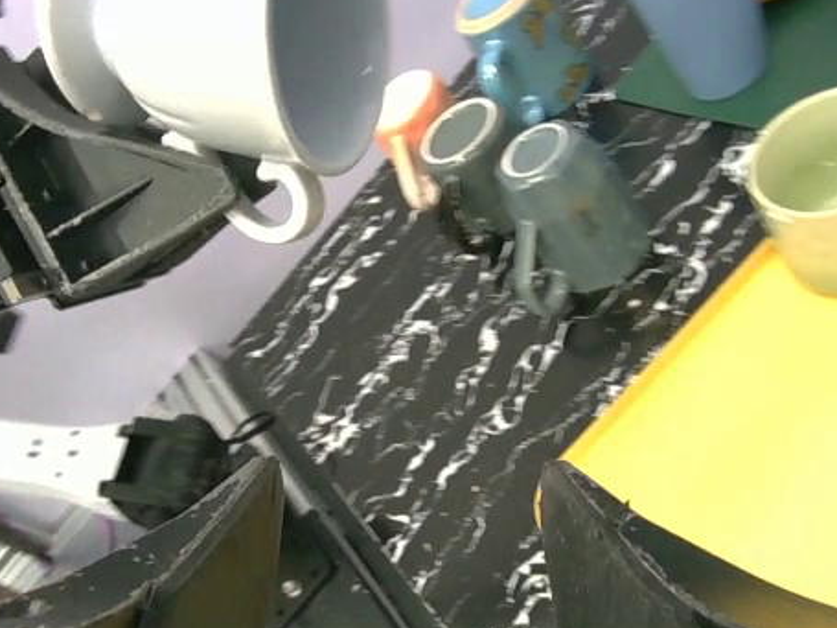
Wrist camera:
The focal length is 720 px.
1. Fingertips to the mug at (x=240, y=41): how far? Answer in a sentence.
Measured at the fingertips, my distance to the mug at (x=240, y=41) is 137 millimetres.
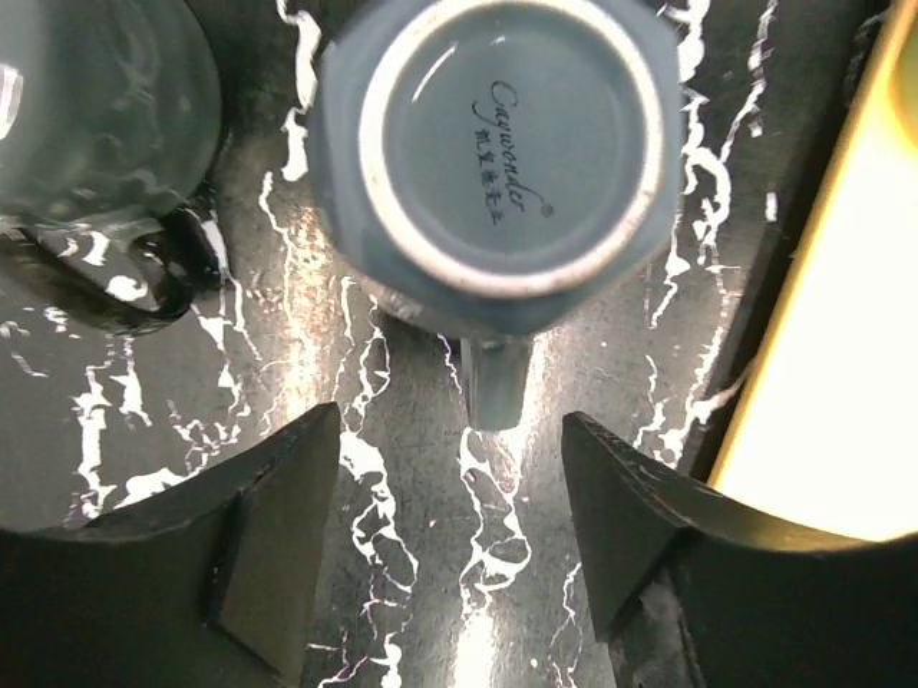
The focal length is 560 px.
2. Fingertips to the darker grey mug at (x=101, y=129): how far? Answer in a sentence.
Measured at the fingertips, my distance to the darker grey mug at (x=101, y=129) is 109 millimetres.
